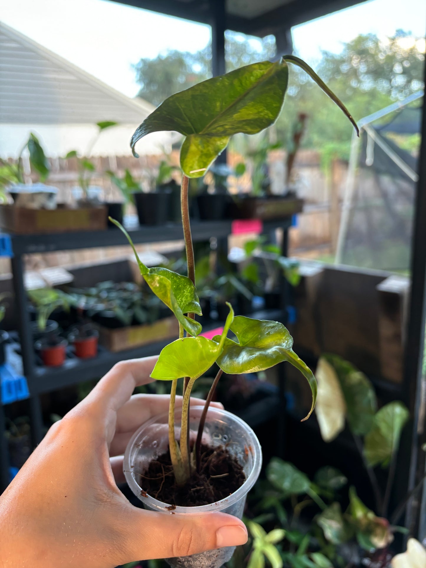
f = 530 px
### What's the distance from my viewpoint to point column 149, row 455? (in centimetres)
36.4 cm

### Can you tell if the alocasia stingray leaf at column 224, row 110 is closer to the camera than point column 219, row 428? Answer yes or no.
Yes

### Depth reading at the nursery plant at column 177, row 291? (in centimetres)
30.1 cm

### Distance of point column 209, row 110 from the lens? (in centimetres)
28.2 cm

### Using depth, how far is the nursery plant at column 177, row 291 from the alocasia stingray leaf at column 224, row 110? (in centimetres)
10.2 cm

